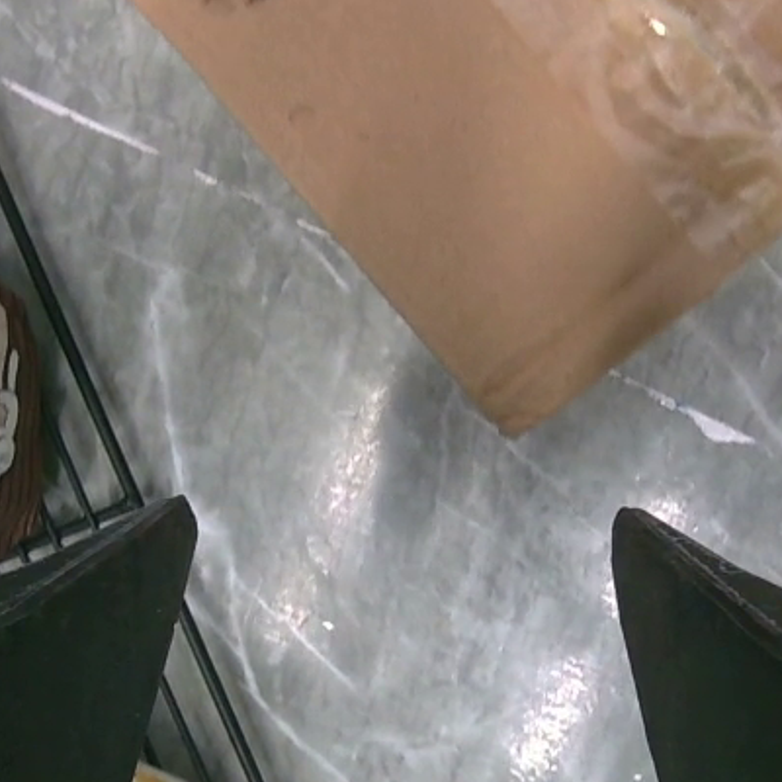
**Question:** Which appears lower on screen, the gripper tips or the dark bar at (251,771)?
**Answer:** The dark bar at (251,771)

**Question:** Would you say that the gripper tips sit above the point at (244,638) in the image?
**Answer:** Yes

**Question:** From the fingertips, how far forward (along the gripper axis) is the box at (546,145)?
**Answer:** Approximately 6 centimeters

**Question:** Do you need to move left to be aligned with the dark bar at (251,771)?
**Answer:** Yes

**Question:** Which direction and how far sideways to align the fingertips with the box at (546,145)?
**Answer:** Right 3 centimeters

